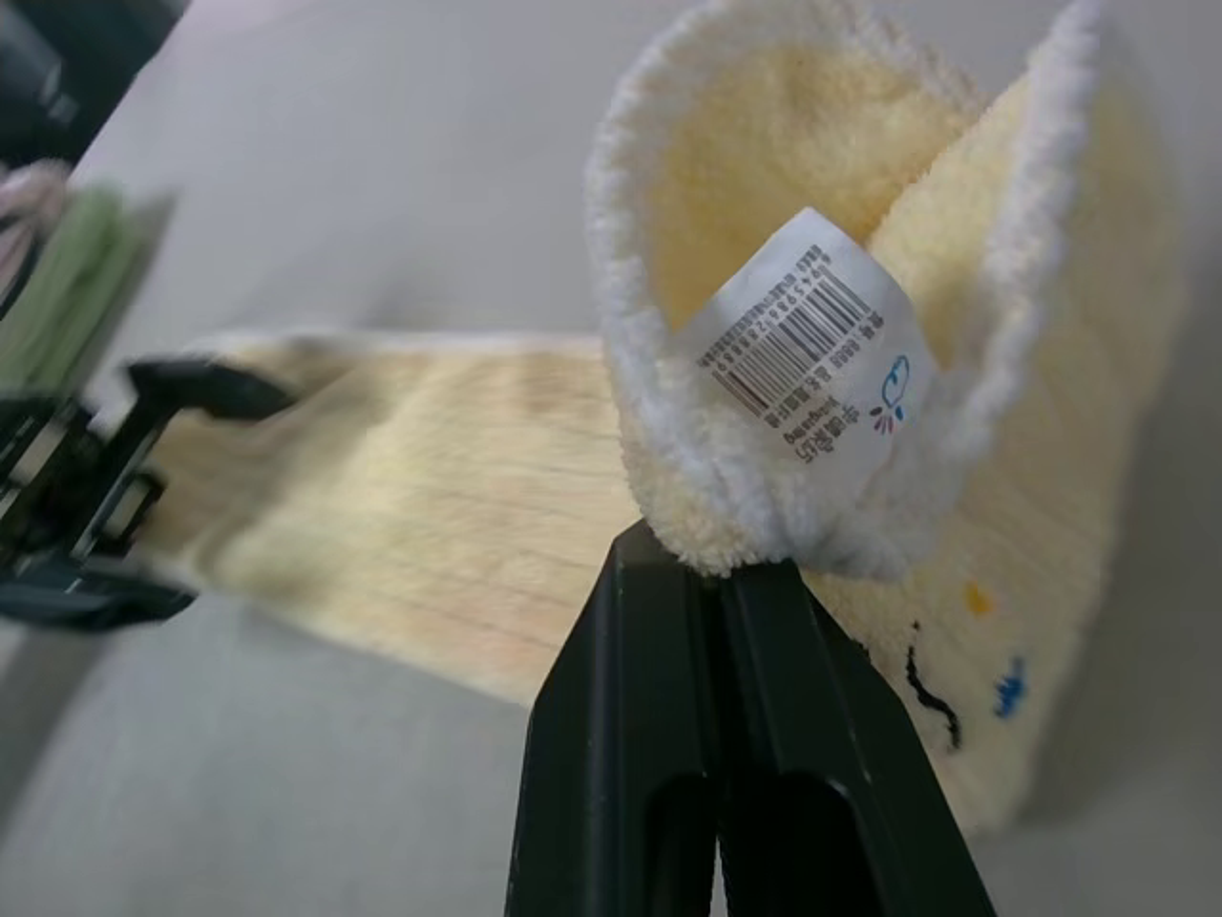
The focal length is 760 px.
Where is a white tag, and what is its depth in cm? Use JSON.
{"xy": [802, 325], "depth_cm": 8.8}
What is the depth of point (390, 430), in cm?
26.2
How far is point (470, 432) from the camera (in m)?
0.242
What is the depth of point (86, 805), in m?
0.268
